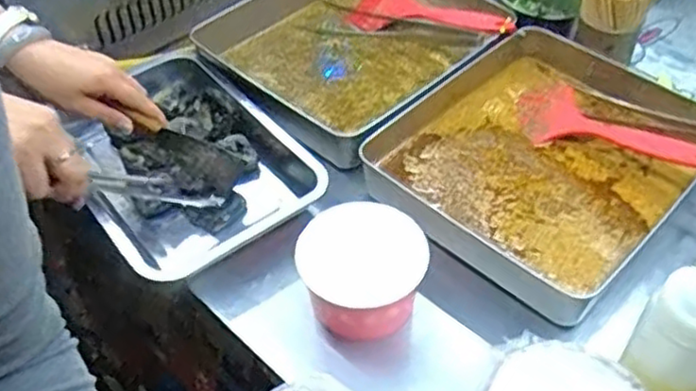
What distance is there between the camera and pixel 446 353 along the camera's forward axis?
0.650m

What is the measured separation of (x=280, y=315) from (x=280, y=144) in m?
0.188

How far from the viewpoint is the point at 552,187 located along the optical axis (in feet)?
2.488

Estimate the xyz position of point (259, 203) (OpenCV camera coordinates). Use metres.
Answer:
(-0.100, 0.009, 0.804)

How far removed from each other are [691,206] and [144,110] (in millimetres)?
600

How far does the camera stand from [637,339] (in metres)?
0.520

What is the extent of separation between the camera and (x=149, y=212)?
76.4 centimetres

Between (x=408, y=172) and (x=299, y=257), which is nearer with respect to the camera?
(x=299, y=257)

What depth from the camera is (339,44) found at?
3.192 ft

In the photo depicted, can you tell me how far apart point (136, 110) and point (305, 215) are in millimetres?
206

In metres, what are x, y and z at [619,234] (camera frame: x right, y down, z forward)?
(0.283, 0.041, 0.714)

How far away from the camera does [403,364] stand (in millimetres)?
655

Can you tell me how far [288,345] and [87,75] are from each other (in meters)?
0.340

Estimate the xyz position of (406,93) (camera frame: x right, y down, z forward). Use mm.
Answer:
(75, -131, 892)

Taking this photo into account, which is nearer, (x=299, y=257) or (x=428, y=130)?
(x=299, y=257)

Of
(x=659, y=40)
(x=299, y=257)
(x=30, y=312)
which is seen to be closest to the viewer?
(x=30, y=312)

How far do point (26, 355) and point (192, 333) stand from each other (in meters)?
0.404

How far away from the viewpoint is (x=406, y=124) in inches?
33.23

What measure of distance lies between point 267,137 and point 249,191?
0.216 feet

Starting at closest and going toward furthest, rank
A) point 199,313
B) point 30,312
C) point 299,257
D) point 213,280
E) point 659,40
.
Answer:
point 30,312 < point 299,257 < point 213,280 < point 199,313 < point 659,40

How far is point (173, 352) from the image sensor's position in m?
0.858

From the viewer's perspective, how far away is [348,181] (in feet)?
2.629

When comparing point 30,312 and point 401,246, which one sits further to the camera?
point 401,246
